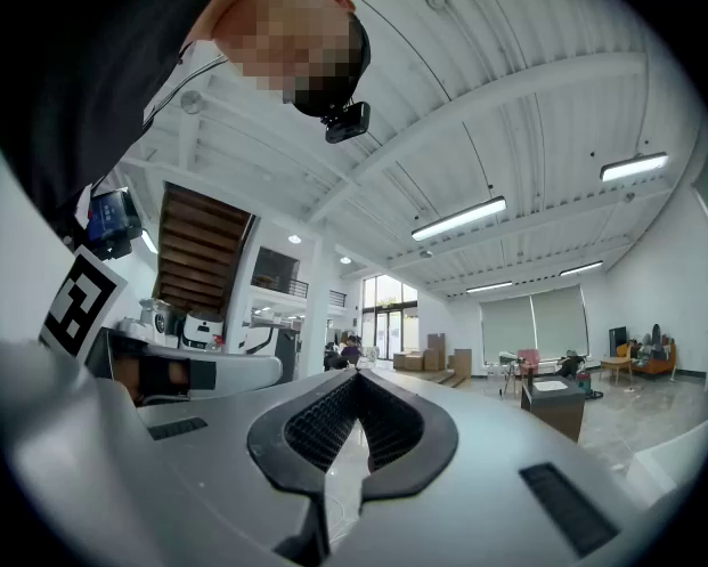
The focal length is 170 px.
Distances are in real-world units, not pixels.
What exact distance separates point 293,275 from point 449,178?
7.23 meters

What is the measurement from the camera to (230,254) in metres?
2.35

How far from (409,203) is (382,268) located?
59.52 inches

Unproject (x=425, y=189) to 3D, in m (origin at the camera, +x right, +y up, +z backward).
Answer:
(0.826, 1.086, -1.764)

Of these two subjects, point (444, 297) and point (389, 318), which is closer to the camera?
point (444, 297)

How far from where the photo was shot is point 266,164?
1.53 metres

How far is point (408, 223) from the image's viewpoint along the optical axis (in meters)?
2.36

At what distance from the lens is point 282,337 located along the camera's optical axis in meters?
2.14

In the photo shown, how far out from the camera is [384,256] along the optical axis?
3352 mm

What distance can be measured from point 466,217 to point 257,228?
2518mm

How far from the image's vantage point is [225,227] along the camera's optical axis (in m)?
2.02

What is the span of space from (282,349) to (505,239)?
3.93 metres

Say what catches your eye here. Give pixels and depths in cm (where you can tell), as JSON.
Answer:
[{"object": "desk", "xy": [552, 404]}, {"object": "wooden staircase", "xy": [203, 259], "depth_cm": 222.1}]

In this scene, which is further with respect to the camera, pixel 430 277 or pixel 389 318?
pixel 389 318

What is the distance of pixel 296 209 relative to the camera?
212.0cm

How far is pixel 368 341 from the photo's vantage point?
245.76 inches

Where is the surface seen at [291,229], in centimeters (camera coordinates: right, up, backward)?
(-86.7, 74.2, -225.4)

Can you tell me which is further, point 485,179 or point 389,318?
point 389,318
